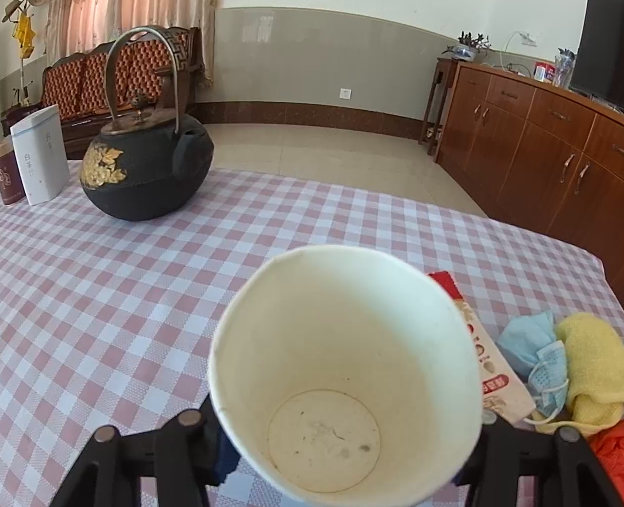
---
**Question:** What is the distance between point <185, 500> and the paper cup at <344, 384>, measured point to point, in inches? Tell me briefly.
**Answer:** Approximately 3.3 inches.

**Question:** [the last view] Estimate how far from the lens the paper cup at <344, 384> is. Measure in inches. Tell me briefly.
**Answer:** Its depth is about 4.6 inches.

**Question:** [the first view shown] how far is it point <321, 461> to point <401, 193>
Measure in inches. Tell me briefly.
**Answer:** Best guess: 59.3 inches.

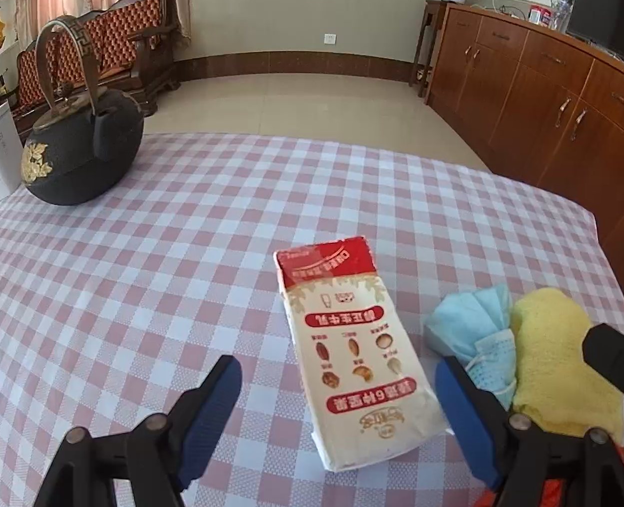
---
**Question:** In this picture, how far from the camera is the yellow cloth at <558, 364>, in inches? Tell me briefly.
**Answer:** Maybe 3.9 inches.

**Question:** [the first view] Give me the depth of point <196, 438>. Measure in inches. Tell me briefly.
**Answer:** About 2.7 inches.

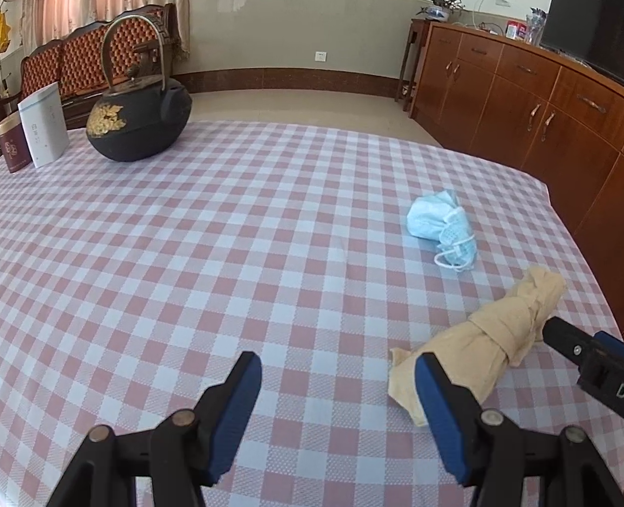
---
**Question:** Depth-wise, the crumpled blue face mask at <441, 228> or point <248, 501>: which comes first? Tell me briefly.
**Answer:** That would be point <248, 501>.

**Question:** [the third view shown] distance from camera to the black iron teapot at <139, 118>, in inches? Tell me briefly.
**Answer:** Roughly 11.2 inches from the viewpoint.

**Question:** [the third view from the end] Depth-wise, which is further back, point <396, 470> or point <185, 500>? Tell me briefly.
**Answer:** Point <396, 470> lies farther out.

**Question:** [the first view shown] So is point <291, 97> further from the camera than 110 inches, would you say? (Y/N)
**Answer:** N

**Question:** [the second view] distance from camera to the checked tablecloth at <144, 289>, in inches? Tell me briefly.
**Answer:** 7.1 inches from the camera.

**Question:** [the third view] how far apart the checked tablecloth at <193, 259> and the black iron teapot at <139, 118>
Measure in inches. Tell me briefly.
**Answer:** About 8.1 inches, straight-line.

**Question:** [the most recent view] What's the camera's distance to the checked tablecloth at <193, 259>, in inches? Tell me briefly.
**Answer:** Roughly 8.5 inches from the viewpoint.

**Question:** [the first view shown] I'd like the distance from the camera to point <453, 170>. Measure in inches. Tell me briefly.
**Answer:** About 68.5 inches from the camera.

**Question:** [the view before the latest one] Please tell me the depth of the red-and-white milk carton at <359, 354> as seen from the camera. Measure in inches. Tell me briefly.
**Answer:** 4.8 inches or so.

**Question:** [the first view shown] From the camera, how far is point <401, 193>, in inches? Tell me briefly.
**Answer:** About 58.4 inches from the camera.

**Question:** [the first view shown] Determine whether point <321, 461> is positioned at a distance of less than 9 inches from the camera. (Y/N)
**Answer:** Y

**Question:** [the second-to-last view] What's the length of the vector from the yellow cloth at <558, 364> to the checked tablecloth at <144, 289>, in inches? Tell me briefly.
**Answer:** Best guess: 9.5 inches.

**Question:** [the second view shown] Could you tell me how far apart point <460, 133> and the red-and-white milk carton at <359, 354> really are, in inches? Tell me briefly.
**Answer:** About 67.0 inches.

